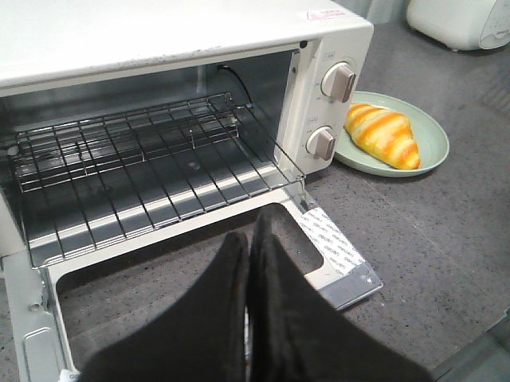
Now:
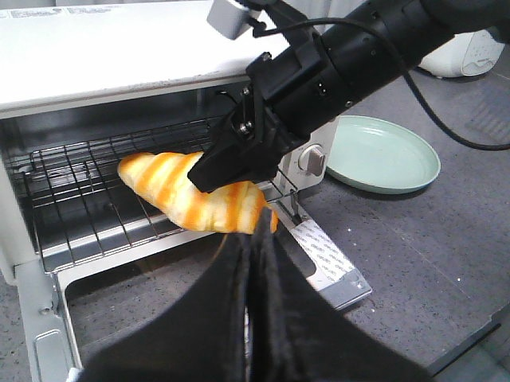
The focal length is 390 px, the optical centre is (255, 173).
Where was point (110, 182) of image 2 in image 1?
[102, 165]
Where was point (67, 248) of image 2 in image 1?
[56, 239]
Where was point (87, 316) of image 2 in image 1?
[81, 309]
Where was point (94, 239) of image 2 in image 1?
[85, 229]
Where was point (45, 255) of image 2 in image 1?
[32, 247]
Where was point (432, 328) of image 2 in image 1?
[444, 324]
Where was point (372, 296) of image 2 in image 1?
[382, 289]
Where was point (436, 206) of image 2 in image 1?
[450, 191]
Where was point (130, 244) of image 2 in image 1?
[124, 234]
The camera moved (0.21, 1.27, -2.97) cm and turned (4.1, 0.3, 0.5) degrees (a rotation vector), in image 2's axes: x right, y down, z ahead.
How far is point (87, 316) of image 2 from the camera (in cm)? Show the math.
Match in image 1: (81, 309)
Lens distortion: small
Without the rotation = (81, 309) rotated by (-4.1, -0.3, -0.5) degrees = (75, 343)
Shift in y = 343 − 316 = 27 px
Pixels from centre = 343 − 173 = 170 px
Depth = (focal length × move down − pixels from centre × move ahead) ÷ shift = (390 × 1.27 − 170 × (-2.97)) ÷ 27 = (495.3 − (-504.9)) ÷ 27 = 1000.2 ÷ 27 = 37.0 cm
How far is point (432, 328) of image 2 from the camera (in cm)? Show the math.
Match in image 1: (444, 324)
Lens distortion: small
Without the rotation = (444, 324) rotated by (-4.1, -0.3, -0.5) degrees = (449, 355)
Shift in y = 355 − 328 = 27 px
Pixels from centre = 355 − 173 = 182 px
Depth = (focal length × move down − pixels from centre × move ahead) ÷ shift = (390 × 1.27 − 182 × (-2.97)) ÷ 27 = (495.3 − (-540.54)) ÷ 27 = 1035.84 ÷ 27 = 38.4 cm
